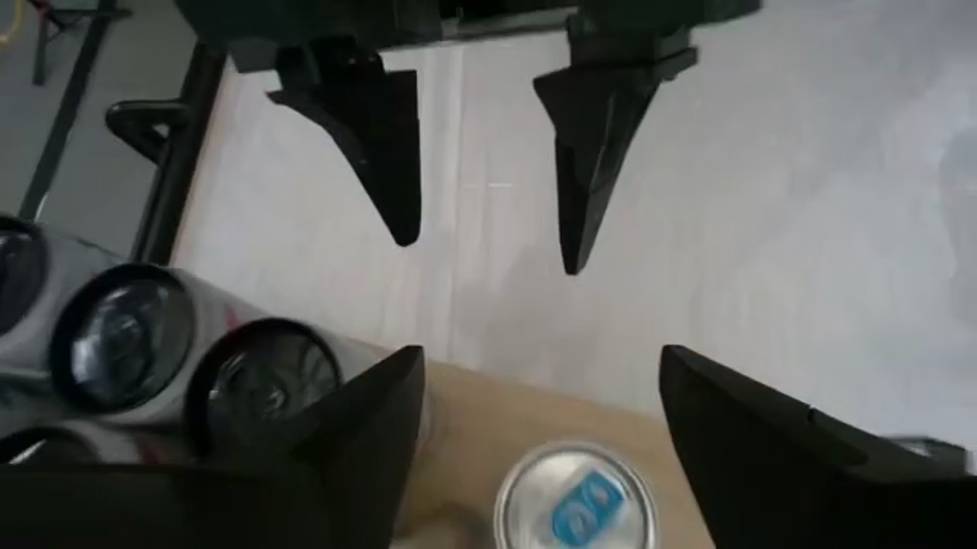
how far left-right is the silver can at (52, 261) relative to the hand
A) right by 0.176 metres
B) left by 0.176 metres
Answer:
B) left by 0.176 metres
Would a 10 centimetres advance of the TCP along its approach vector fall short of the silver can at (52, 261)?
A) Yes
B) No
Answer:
B) No
